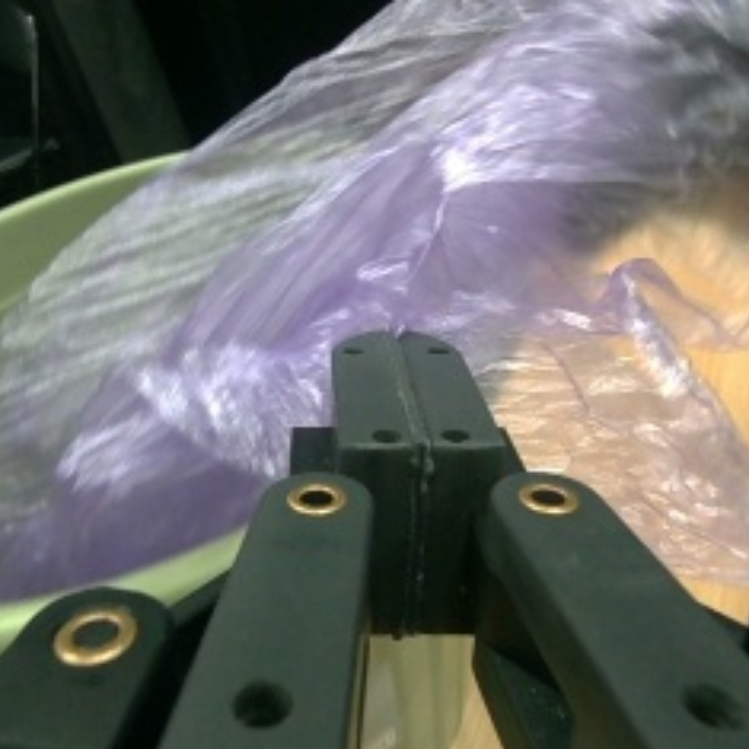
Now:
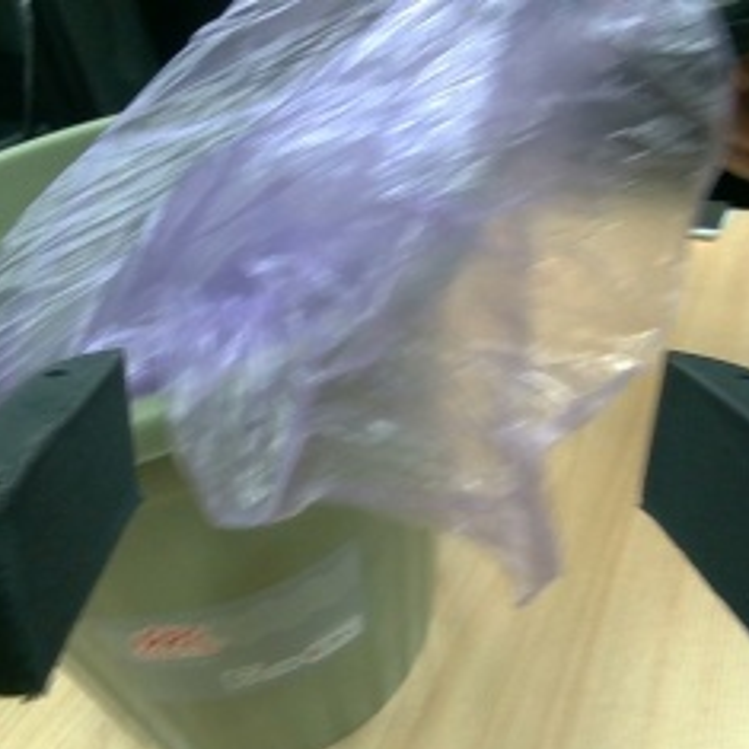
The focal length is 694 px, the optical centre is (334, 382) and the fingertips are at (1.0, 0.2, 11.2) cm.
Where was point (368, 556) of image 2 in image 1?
[401, 671]
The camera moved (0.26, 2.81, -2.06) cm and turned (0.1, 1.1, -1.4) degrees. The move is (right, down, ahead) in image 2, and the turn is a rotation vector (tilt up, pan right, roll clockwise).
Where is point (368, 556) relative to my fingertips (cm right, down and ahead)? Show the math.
Match in image 1: (401, 671)
Lens distortion: small
Corrected for the turn = (401, 671) rotated by (-0.1, -1.1, 1.4) degrees = (381, 673)
Parallax in y = 673 - 556 = 117 px
Pixels from centre = 673 - 382 = 291 px
Depth = (focal length * move down - pixels from centre * move ahead) / parallax = (694 * 2.81 - 291 * (-2.06)) / 117 = (1950.14 - (-599.46)) / 117 = 2549.6 / 117 = 21.8 cm
Right of the camera = (x - centre x) * depth / focal length = (368 - 334) * 21.8 / 694 = 1.1 cm
Down from the camera = (y - centre y) * depth / focal length = (556 - 382) * 21.8 / 694 = 5.5 cm
From the fingertips = (right, down, depth) - fingertips = (1.1, 5.5, 21.8) - (1.0, 0.2, 11.2) = (0.1, 5.3, 10.6) cm
If I closed now, would that point be between the fingertips? no
